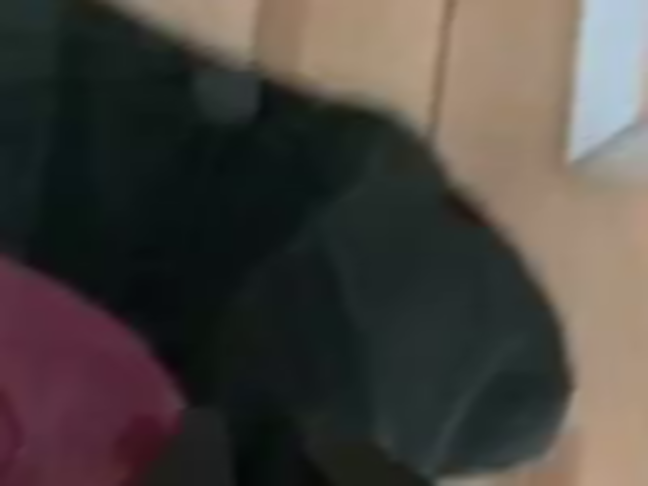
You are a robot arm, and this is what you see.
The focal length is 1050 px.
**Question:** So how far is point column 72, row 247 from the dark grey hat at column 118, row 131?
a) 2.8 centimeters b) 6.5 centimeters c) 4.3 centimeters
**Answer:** a

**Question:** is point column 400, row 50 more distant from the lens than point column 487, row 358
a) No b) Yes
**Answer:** b

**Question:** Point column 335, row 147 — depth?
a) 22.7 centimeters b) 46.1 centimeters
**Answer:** a

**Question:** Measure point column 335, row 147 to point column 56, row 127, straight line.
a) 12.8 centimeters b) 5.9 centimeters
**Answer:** b

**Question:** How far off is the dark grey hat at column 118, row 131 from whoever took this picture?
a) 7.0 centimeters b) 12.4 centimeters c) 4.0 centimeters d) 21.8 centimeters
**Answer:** d

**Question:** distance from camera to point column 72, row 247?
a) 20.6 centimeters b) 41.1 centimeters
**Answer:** a

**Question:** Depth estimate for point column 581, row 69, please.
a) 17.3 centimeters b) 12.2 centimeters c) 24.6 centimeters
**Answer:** c

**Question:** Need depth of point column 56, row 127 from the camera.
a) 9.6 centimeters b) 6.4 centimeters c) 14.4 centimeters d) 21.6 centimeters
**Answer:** d

